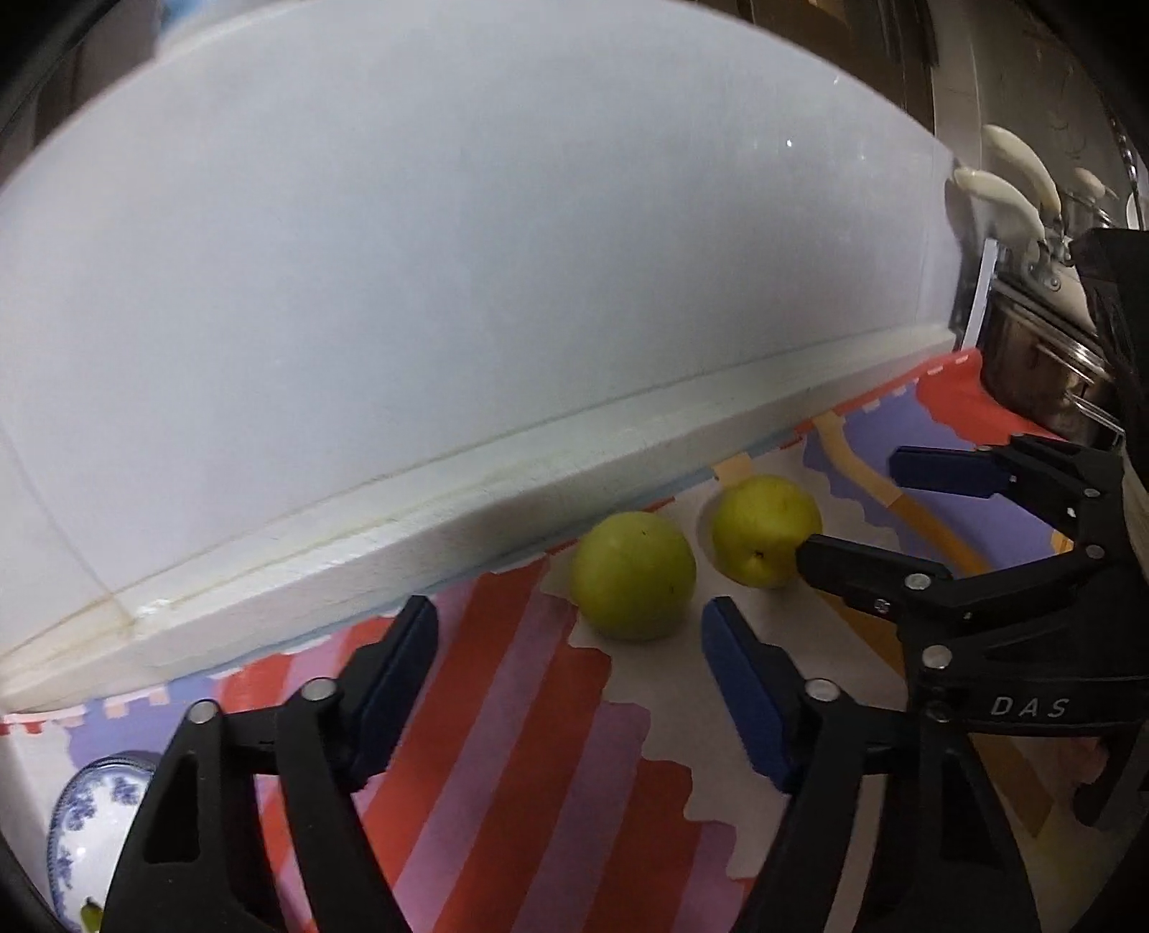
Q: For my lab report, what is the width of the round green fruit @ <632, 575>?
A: Approximately 4.6 centimeters.
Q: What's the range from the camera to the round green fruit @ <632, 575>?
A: It's about 15.0 centimeters away.
